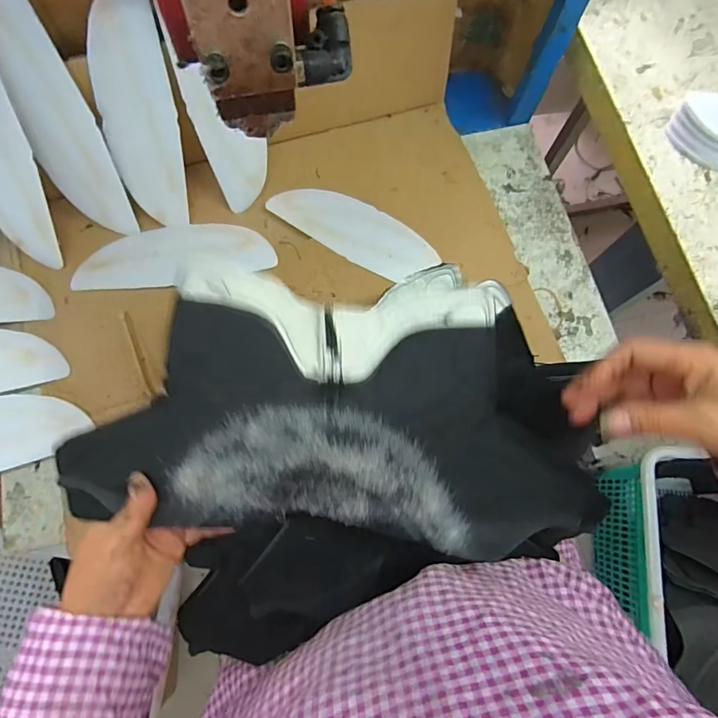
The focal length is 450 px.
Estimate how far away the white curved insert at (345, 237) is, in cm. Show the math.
Opposite edges: (286, 191), (427, 269)
True size ~ 18.1 cm
Apparent size = sqrt((427 - 286)**2 + (269 - 191)**2) = 161 px
Distance = focal length * true size / apparent size = 450 * 18.1 / 161 = 50.6 cm
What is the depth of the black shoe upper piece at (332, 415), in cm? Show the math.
Opposite edges: (55, 452), (605, 511)
True size ~ 44.2 cm
Apparent size = sqrt((605 - 55)**2 + (511 - 452)**2) = 553 px
Distance = focal length * true size / apparent size = 450 * 44.2 / 553 = 36.0 cm
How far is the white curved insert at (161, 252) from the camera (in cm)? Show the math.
Opposite edges: (70, 282), (273, 247)
True size ~ 22.0 cm
Apparent size = sqrt((273 - 70)**2 + (282 - 247)**2) = 206 px
Distance = focal length * true size / apparent size = 450 * 22.0 / 206 = 48.1 cm
